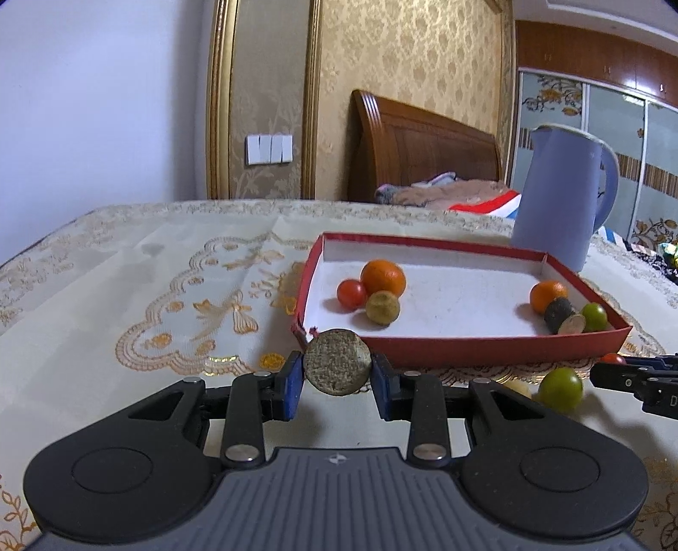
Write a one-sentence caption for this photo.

A robot gripper holds a round brownish object in front of a red-rimmed tray of small round items on a table.

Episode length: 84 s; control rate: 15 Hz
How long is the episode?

The episode is 84 s long.

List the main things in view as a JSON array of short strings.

["robot gripper", "round brownish object", "tray", "small round items", "jug", "tablecloth", "wooden headboard", "wall switches", "sliding doors"]

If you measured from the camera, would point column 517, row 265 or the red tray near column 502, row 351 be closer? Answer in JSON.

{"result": "red tray near column 502, row 351"}

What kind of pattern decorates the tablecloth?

Gold floral and scalloped designs

